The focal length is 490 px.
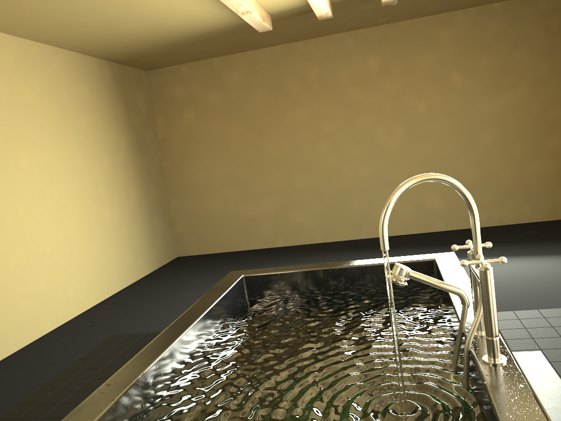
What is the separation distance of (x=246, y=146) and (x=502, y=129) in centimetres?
324

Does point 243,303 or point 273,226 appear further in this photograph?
point 273,226

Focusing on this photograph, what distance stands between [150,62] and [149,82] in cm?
55

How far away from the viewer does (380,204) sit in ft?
20.8

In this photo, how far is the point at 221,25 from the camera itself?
4.99 m

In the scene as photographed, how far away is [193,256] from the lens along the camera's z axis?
22.6 ft

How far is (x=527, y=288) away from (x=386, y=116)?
305 centimetres

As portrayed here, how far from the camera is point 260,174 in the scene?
6.62m

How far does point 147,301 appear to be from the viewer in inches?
193

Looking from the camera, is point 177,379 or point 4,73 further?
point 4,73

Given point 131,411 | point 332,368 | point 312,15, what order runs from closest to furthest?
point 131,411 < point 332,368 < point 312,15

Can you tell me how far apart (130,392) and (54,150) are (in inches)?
157

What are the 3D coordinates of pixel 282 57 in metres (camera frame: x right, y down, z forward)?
(0.03, -1.89, 6.34)

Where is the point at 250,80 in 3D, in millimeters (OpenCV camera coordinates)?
(-405, -1627, 6470)

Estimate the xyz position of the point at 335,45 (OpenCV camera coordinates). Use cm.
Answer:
(70, -201, 618)

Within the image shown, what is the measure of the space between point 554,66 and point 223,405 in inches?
232

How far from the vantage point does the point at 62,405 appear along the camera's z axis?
9.48ft

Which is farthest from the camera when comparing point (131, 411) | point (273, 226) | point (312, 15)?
point (273, 226)

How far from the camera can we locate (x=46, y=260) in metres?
4.44

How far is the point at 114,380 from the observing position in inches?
52.9

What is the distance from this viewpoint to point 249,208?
6.71 meters

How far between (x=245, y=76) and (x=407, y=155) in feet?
7.77

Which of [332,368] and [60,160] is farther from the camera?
[60,160]
